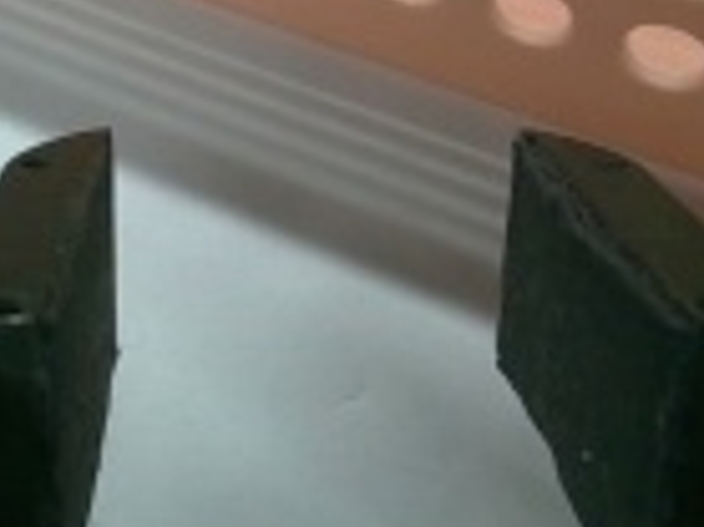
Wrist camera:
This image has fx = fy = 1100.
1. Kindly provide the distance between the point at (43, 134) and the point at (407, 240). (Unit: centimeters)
5.1 centimeters
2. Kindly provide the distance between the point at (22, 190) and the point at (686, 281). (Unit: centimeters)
5.0 centimeters
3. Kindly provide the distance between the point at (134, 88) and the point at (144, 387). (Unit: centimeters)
4.4 centimeters
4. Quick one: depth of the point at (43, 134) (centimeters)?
14.5 centimeters
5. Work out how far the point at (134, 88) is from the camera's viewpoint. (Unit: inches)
5.8 inches
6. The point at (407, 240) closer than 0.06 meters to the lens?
no
